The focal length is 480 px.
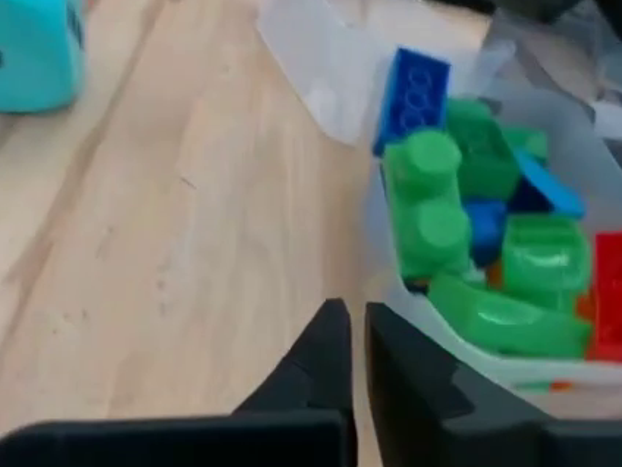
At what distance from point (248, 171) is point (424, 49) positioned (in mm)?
274

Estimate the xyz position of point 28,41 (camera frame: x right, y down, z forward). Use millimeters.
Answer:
(-152, -103, 257)

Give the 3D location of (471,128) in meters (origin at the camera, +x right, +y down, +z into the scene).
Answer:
(0.086, -0.056, 0.253)

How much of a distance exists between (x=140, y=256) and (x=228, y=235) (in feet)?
0.16

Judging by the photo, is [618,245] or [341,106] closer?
[618,245]

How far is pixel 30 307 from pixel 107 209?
6.7cm

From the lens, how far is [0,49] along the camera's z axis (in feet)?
0.84

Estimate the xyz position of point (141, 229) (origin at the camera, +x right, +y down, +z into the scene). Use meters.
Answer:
(-0.091, -0.002, 0.257)

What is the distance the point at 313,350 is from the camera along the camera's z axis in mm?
78

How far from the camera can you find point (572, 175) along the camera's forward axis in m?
0.28

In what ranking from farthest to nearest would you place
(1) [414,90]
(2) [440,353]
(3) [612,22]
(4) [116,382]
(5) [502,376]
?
1. (3) [612,22]
2. (1) [414,90]
3. (4) [116,382]
4. (5) [502,376]
5. (2) [440,353]

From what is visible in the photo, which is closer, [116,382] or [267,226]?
[116,382]

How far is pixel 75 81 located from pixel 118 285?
0.466 feet

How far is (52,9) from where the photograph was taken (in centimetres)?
25.5

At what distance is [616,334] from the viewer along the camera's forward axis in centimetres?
19.5

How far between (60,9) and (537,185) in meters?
0.27

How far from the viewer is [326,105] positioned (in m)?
0.38

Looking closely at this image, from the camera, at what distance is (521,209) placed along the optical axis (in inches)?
9.76

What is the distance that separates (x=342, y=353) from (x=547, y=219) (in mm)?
191

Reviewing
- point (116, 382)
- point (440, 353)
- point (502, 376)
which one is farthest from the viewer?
point (116, 382)

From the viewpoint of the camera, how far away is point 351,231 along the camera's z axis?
295mm

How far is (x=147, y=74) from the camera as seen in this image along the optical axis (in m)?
0.35

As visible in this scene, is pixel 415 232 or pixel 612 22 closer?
pixel 415 232
